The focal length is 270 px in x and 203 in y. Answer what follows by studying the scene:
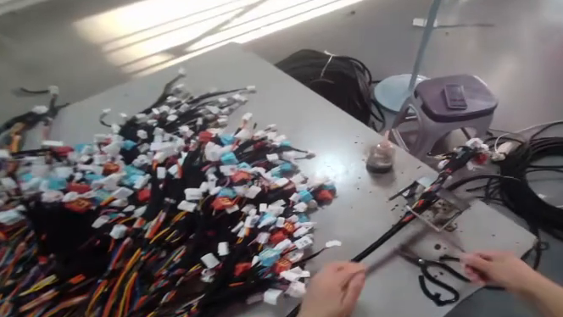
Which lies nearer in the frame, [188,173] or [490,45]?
[188,173]

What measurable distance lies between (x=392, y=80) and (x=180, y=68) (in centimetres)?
114.7

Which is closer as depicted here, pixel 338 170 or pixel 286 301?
pixel 286 301

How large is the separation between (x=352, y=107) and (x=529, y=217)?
121.5 centimetres

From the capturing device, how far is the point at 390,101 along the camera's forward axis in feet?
5.26

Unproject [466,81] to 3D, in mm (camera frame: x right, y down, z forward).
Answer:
(741, -414, 1053)

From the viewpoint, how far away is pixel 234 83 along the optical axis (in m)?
0.92

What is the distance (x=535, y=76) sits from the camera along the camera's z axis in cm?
178.9

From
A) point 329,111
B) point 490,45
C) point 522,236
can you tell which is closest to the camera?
point 522,236

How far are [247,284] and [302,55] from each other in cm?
181.6

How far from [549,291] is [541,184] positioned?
52.70 inches

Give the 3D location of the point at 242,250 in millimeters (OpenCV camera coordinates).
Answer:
(-74, 230, 496)

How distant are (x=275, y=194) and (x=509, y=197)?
132.5 centimetres

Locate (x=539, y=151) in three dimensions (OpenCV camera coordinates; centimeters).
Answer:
(135.7, -7.1, 121.5)

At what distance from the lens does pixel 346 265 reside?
36.7 cm

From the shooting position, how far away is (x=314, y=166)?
689mm

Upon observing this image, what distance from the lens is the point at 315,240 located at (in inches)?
21.77

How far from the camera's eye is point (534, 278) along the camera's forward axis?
0.876ft

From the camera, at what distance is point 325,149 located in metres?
0.71

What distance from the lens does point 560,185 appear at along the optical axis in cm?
112.3

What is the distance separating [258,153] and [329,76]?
123.4 cm

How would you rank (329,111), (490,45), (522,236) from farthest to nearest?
(490,45)
(329,111)
(522,236)
